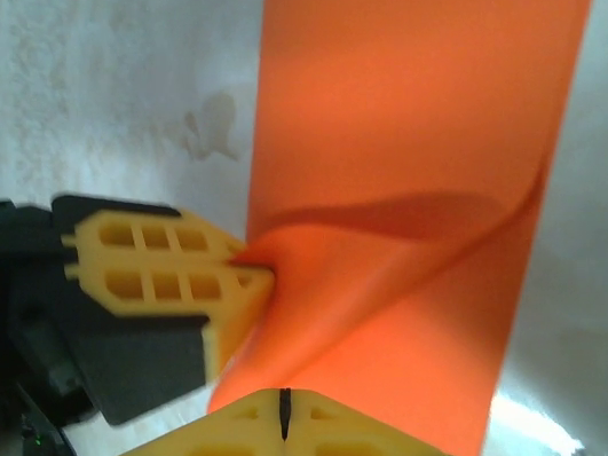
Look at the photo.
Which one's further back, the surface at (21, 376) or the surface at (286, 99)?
the surface at (286, 99)
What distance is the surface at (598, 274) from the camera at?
8.8 centimetres
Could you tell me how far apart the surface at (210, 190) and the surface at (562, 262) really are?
13.3 centimetres
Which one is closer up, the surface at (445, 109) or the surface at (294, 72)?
the surface at (445, 109)
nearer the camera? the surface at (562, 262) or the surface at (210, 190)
the surface at (562, 262)
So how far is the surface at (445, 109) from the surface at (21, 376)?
12.7 centimetres
